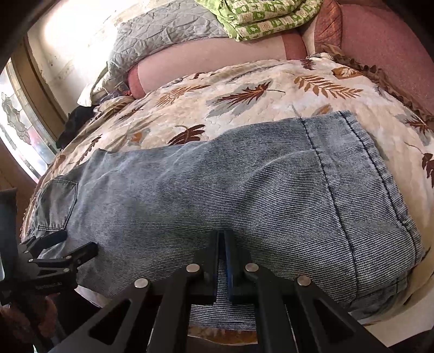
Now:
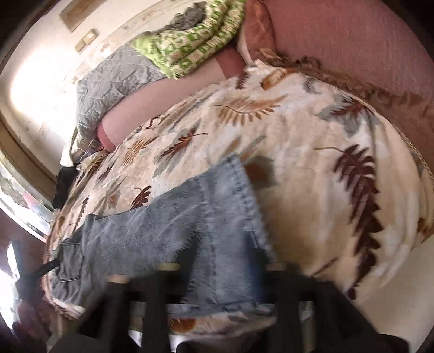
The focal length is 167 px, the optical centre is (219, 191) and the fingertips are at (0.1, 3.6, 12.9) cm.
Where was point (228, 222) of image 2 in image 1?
[357, 180]
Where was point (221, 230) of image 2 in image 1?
[348, 187]
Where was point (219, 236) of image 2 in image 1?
[347, 194]
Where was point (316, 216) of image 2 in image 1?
[420, 201]
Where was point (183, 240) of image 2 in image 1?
[291, 195]
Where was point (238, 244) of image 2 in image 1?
[376, 209]
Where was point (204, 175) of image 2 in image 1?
[312, 120]
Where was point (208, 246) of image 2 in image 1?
[332, 207]
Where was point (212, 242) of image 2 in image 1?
[337, 202]
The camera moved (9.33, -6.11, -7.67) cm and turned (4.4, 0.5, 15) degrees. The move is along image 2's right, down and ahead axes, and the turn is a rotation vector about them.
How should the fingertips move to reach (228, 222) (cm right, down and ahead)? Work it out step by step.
In image 1: (357, 180)
Lens distortion: too large to triangulate
Depth ≈ 17.6 cm
Right of the camera = (x - centre x) × depth / focal length = (228 - 219) × 17.6 / 167 = 0.9 cm
Down from the camera = (y - centre y) × depth / focal length = (222 - 191) × 17.6 / 167 = 3.3 cm
Offset = (right, down, depth) - fingertips = (0.9, 3.3, 17.6) - (0.1, 3.6, 12.9) = (0.8, -0.3, 4.7) cm
Between the fingers? no
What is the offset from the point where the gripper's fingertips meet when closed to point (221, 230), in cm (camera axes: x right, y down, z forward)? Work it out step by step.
In image 1: (348, 187)
Lens distortion: too large to triangulate
Depth ≈ 17.6 cm
Right of the camera = (x - centre x) × depth / focal length = (221 - 219) × 17.6 / 167 = 0.2 cm
Down from the camera = (y - centre y) × depth / focal length = (230 - 191) × 17.6 / 167 = 4.1 cm
Offset = (right, down, depth) - fingertips = (0.2, 4.1, 17.6) - (0.1, 3.6, 12.9) = (0.1, 0.5, 4.7) cm
Between the fingers? no
